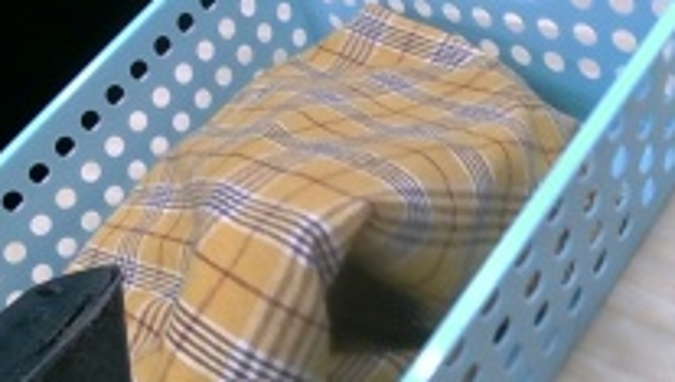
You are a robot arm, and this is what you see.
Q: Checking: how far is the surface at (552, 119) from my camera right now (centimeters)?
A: ~22.9 centimeters
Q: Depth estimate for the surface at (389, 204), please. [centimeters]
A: ~15.9 centimeters
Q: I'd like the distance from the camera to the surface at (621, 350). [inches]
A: ~8.6 inches
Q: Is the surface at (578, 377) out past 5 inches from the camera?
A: yes
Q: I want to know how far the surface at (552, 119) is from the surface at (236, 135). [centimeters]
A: ~10.2 centimeters
